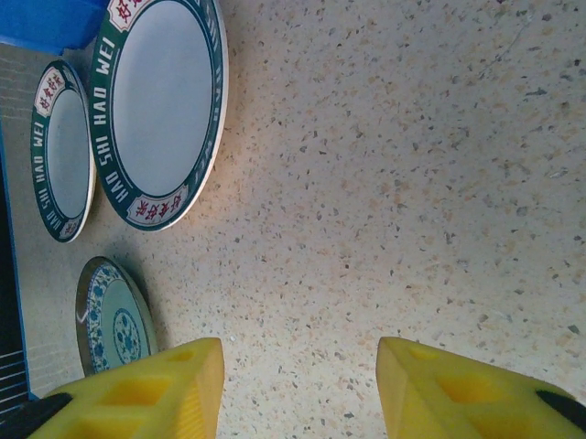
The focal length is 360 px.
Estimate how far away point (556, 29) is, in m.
0.109
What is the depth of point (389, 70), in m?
0.145
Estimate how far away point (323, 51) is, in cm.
16.6
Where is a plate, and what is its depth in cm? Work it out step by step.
Position in the image: (61, 160)
Edges: (52, 62), (70, 241)
Size in pixels = √((70 − 52)² + (241 − 62)²) = 180 px
Physical size ≈ 17.9 cm
Depth = focal length × physical size / size in pixels = 360 × 17.9 / 180 = 35.8 cm
